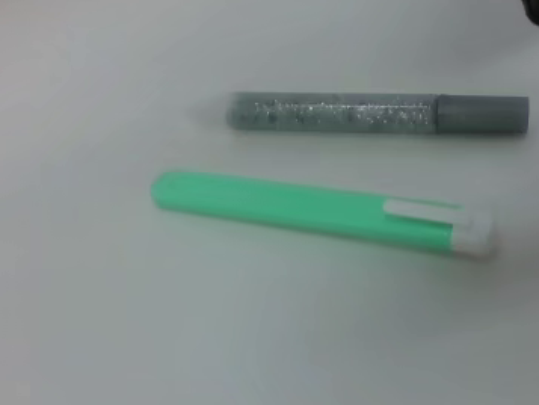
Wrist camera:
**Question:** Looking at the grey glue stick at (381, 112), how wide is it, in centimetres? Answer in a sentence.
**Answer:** The estimated width of the grey glue stick at (381, 112) is 1.5 centimetres.

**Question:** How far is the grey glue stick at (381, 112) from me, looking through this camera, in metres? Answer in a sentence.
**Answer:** From where the picture was taken, the grey glue stick at (381, 112) is about 0.337 metres away.

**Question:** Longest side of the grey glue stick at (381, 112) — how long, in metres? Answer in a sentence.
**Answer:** At its longest, the grey glue stick at (381, 112) measures roughly 0.114 metres.

